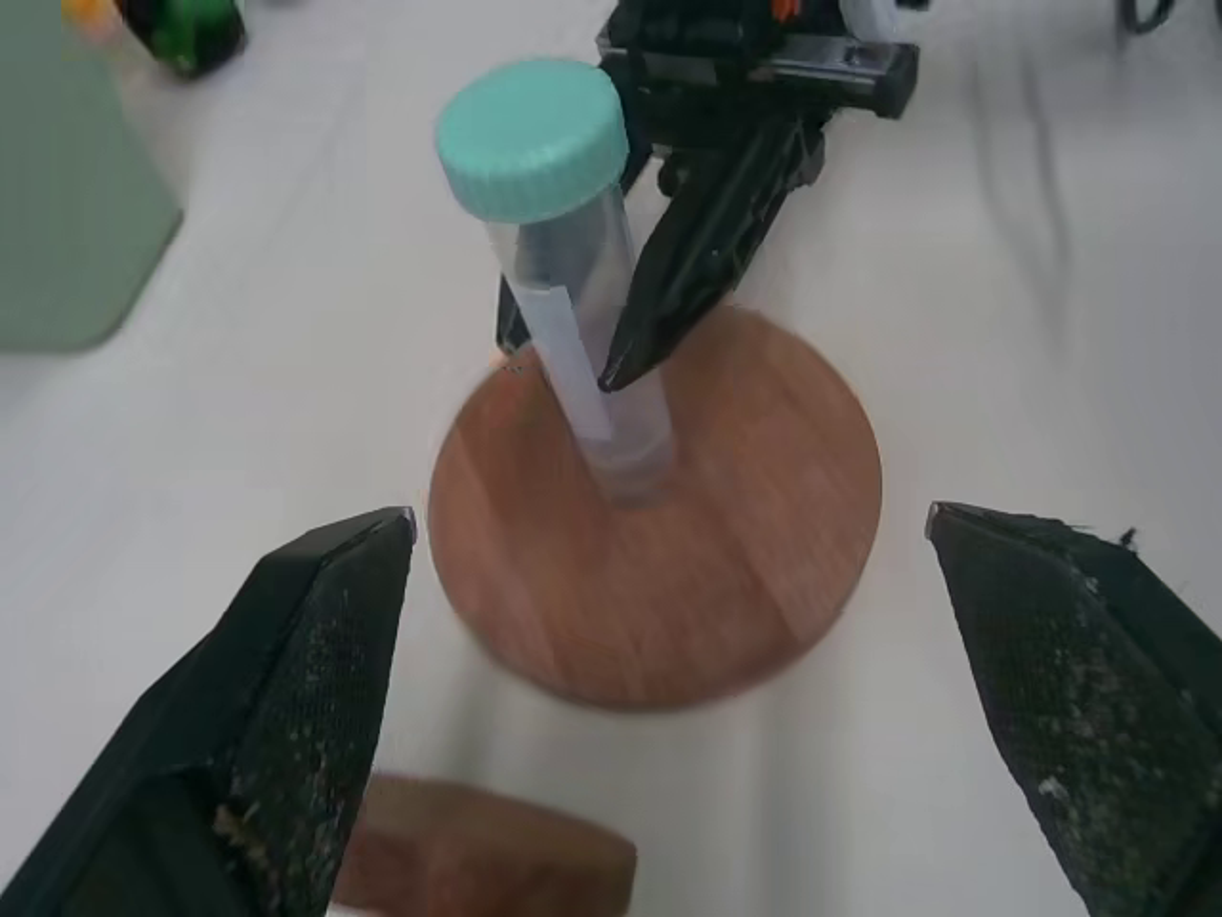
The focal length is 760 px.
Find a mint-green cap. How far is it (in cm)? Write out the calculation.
Pixel: (531, 142)
Endpoints: (444, 165), (622, 115)
Apparent span = √((622 − 444)² + (165 − 115)²) = 185 px
True span ≈ 3.2 cm
Depth = focal length × true span ÷ apparent span = 760 × 3.2 ÷ 185 = 13.1 cm
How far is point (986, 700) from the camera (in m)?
0.09
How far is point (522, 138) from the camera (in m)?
0.13
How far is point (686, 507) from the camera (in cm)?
22.3
